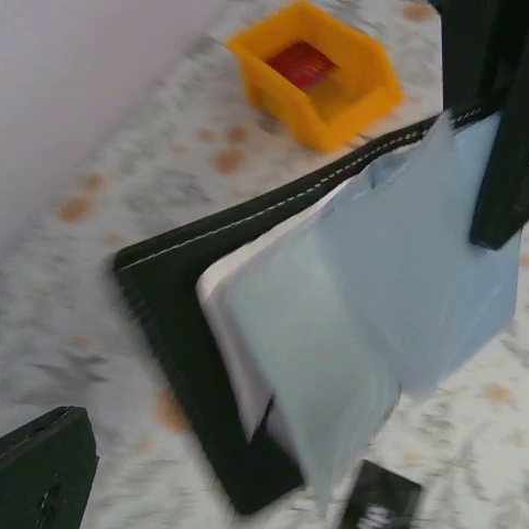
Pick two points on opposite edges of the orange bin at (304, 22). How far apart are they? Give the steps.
True size ≈ 16.3 cm
Edges: (257, 107), (376, 41)
Apparent size = √((376 - 257)² + (107 - 41)²) = 136 px
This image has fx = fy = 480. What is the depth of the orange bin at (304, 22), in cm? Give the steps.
Depth = focal length × true size / apparent size = 480 × 16.3 / 136 = 57.5 cm
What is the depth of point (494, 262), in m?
0.18
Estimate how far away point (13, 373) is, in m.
0.43
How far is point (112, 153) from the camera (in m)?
0.57
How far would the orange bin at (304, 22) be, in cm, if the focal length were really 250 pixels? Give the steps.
Depth = focal length × true size / apparent size = 250 × 16.3 / 136 = 30.0 cm
